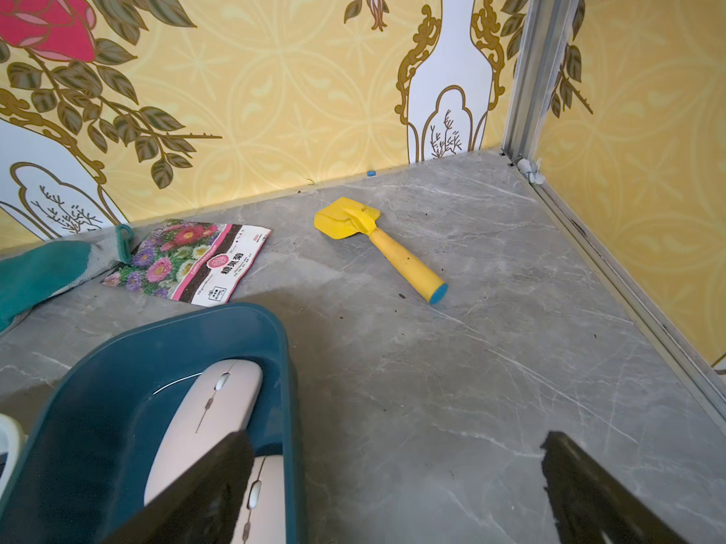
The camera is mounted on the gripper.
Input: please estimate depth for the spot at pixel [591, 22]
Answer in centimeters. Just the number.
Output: 33.7
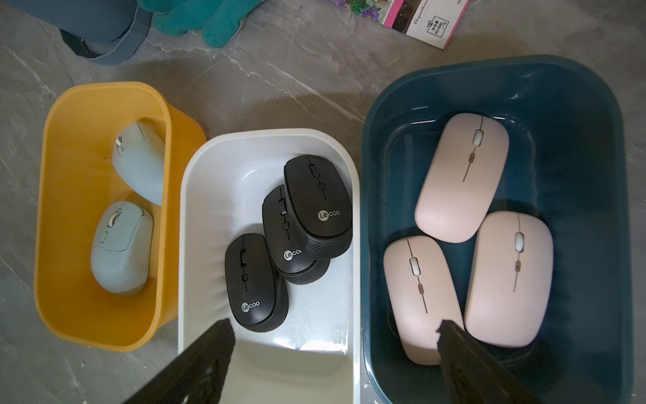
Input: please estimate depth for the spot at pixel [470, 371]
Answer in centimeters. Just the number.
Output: 7.2
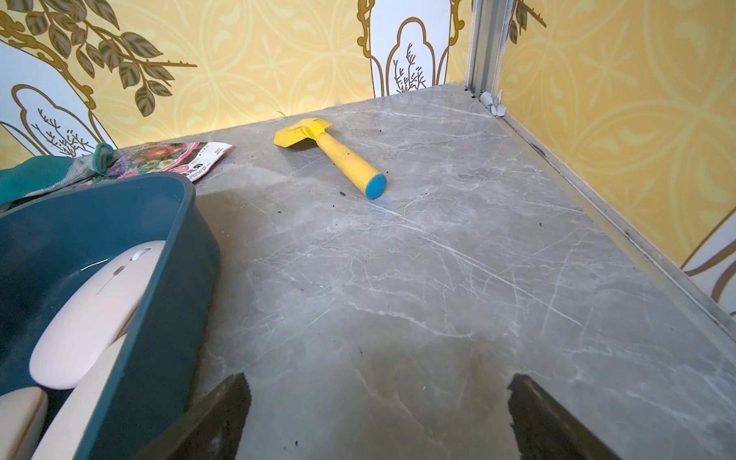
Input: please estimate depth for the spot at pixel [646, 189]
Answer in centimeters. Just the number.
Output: 25.6
